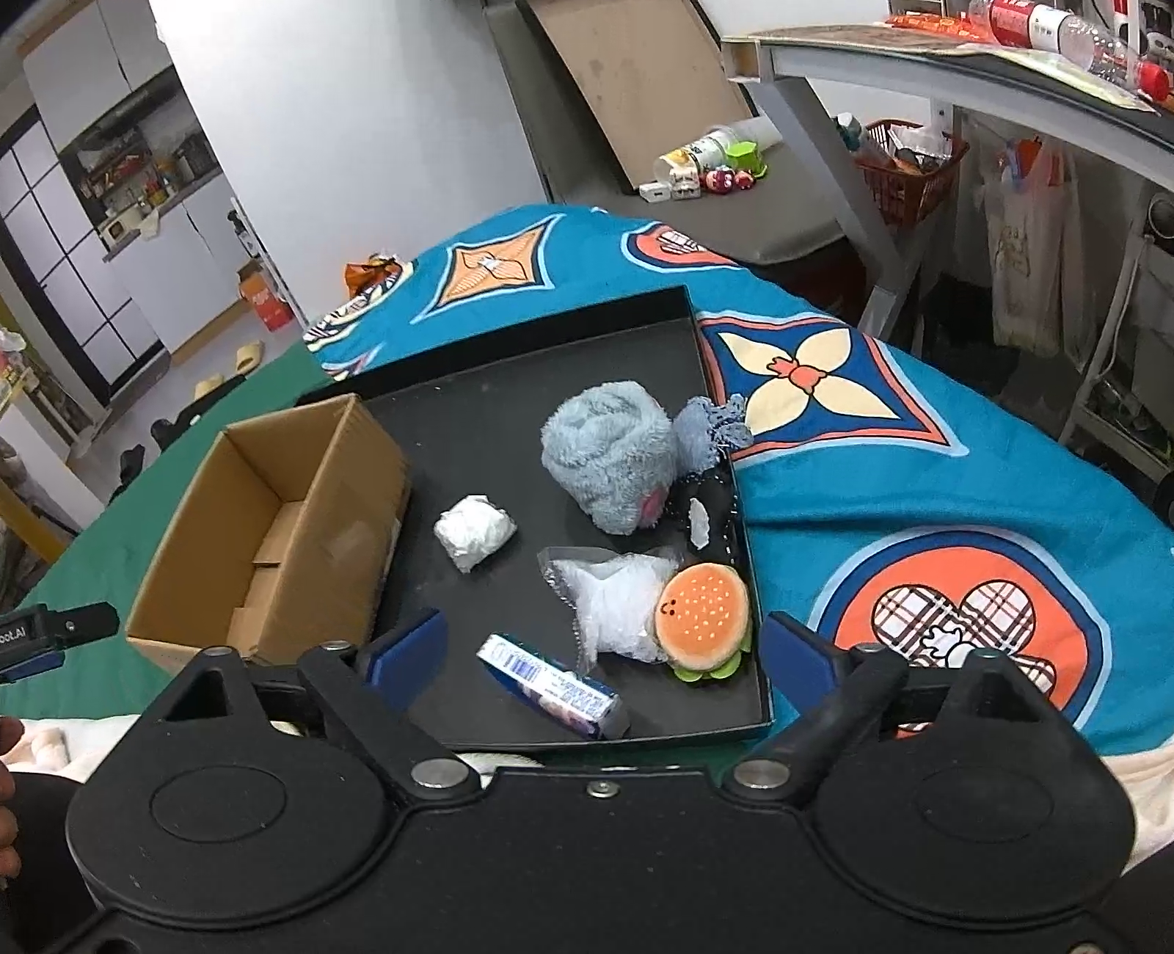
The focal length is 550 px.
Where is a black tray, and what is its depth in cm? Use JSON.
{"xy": [467, 409], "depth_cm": 46.6}
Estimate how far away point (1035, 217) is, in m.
0.425
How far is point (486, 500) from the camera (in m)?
0.367
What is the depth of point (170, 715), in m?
0.061
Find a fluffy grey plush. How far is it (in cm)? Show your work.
Location: (609, 445)
Edges: (568, 399), (663, 504)
Size in the image = √((663 - 568)² + (504 - 399)²) = 142 px
True size ≈ 8.7 cm
Distance = focal length · true size / size in the image = 550 · 8.7 / 142 = 33.7 cm
